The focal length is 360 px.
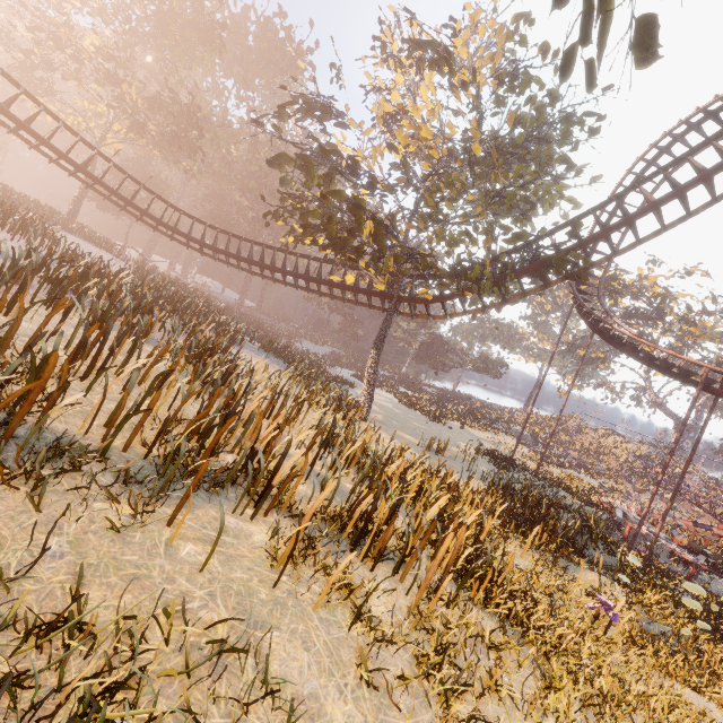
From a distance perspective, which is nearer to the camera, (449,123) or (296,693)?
(296,693)

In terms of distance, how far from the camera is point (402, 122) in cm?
2291

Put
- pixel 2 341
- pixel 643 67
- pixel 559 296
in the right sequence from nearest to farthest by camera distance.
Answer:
pixel 643 67, pixel 2 341, pixel 559 296

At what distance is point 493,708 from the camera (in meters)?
4.00

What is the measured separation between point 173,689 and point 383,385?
40554mm

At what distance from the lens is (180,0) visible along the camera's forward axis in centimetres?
3409

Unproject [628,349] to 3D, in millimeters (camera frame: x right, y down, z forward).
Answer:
(14423, -640, 19516)

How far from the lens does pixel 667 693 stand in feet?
23.1

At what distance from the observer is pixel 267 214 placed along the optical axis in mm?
19641

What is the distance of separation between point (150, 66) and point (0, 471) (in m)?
55.4

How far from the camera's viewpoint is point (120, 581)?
3.03 m

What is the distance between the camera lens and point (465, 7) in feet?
57.4

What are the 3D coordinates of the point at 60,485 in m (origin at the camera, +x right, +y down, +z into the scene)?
(-3.04, 1.25, 3.66)

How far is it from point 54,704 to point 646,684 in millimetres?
10449

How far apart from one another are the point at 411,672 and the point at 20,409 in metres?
4.92

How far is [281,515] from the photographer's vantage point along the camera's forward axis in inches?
213

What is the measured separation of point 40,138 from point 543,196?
24040mm

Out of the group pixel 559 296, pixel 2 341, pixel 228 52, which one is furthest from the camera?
pixel 559 296

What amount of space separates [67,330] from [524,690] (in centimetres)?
1030

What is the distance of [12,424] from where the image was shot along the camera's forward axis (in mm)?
3686

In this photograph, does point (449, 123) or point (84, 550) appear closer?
point (84, 550)

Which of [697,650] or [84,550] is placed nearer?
[84,550]

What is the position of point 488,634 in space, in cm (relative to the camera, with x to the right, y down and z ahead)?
(174, 374, 495)
